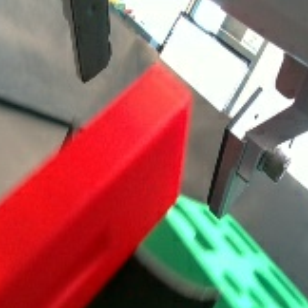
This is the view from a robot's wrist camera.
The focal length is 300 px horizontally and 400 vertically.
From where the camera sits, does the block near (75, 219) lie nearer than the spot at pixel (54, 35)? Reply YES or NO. YES
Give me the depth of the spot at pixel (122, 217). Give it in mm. I'd say 132 millimetres.
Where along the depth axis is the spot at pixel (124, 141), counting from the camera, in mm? The depth is 118 millimetres.
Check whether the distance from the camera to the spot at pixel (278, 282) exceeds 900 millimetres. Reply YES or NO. NO
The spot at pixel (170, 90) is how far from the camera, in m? Around 0.131 metres.
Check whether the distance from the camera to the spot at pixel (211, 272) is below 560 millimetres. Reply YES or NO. YES
